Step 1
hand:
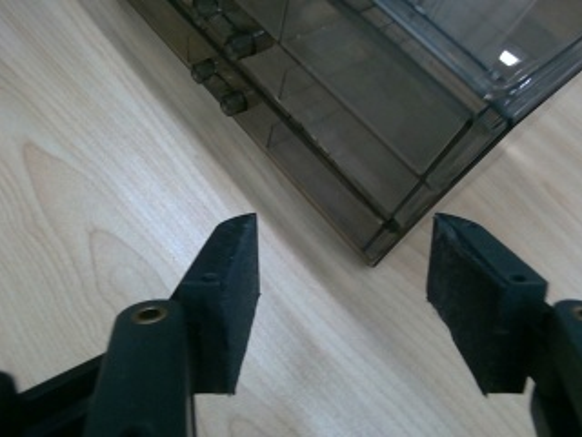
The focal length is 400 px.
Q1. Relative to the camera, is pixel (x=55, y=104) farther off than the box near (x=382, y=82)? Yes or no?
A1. Yes.

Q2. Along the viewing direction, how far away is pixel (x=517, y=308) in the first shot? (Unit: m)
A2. 0.070 m.

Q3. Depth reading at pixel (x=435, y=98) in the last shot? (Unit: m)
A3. 0.114 m.

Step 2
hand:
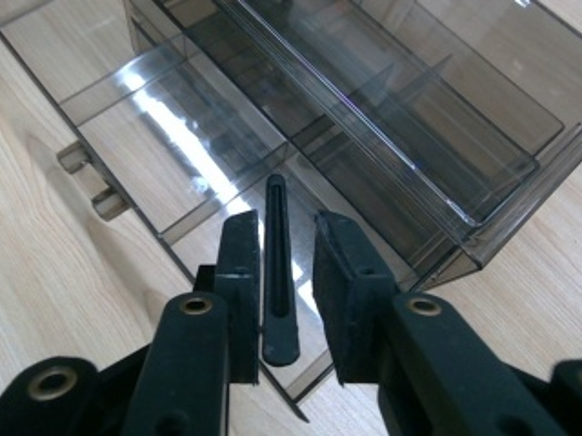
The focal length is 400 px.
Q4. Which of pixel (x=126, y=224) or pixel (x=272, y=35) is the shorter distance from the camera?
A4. Pixel (x=272, y=35).

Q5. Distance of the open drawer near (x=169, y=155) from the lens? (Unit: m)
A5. 0.247 m.

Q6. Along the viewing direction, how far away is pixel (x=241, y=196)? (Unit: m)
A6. 0.245 m.

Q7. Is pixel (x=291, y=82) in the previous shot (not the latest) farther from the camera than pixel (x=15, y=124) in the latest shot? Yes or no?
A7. No.

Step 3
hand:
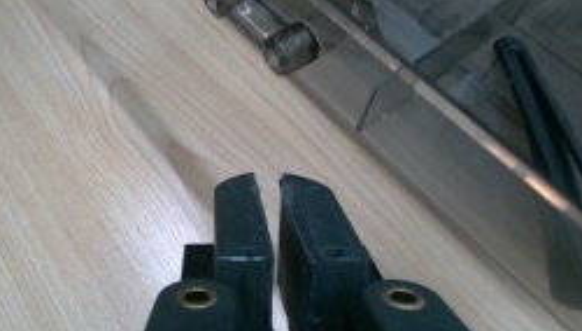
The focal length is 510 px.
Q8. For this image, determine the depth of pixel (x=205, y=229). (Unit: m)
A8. 0.187 m.

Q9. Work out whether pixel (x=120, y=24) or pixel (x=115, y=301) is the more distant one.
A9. Pixel (x=120, y=24).

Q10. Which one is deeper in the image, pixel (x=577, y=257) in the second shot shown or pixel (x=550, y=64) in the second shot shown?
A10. Pixel (x=577, y=257) in the second shot shown.

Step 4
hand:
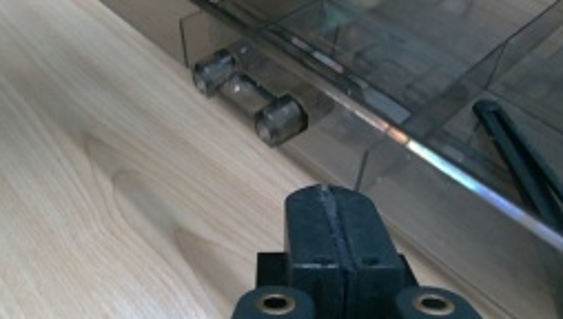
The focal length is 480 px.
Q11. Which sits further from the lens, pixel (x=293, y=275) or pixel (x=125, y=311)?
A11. Pixel (x=125, y=311).

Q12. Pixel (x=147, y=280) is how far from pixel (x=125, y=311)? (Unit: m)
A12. 0.014 m.

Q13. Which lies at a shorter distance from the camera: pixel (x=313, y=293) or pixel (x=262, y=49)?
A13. Pixel (x=313, y=293).

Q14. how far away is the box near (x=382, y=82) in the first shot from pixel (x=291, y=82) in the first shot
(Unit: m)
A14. 0.048 m.

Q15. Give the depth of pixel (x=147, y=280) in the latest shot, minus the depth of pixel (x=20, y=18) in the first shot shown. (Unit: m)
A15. -0.045 m.

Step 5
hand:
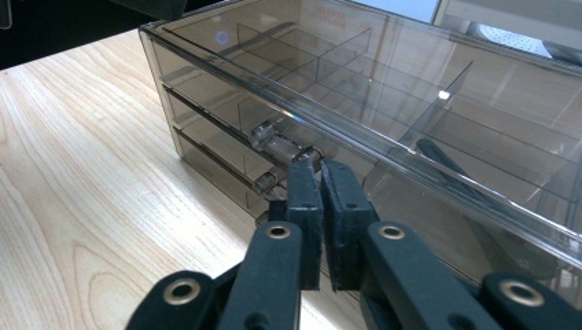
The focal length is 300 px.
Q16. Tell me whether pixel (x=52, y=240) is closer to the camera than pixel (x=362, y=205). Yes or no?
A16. No.

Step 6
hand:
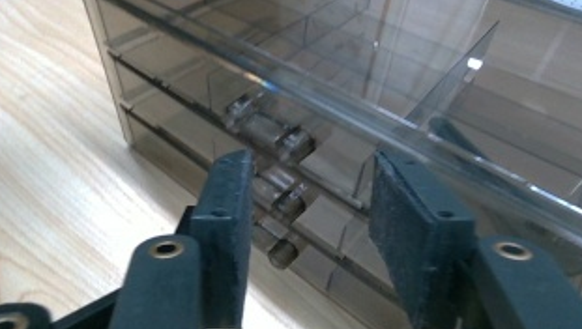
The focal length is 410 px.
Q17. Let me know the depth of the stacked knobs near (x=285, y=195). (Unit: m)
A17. 0.161 m.

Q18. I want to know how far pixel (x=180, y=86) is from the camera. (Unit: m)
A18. 0.174 m.

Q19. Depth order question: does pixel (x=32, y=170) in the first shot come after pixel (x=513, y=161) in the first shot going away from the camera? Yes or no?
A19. No.

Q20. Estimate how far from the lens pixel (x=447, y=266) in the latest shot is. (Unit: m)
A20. 0.074 m.

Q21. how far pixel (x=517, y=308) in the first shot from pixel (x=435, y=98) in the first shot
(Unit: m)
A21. 0.068 m.

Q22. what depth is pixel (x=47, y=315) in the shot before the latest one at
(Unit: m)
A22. 0.161 m.

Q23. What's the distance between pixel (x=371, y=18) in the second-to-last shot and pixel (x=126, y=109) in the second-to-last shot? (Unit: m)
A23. 0.235 m.

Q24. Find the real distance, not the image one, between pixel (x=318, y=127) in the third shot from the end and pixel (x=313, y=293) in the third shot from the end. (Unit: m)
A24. 0.056 m.

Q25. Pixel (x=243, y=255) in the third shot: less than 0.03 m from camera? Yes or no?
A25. No.

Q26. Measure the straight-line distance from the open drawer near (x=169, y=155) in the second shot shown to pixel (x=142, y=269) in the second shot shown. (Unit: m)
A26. 0.076 m.

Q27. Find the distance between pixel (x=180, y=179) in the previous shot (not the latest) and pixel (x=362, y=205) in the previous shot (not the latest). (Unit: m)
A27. 0.184 m.

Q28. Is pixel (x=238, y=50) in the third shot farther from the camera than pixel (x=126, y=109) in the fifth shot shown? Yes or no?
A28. No.

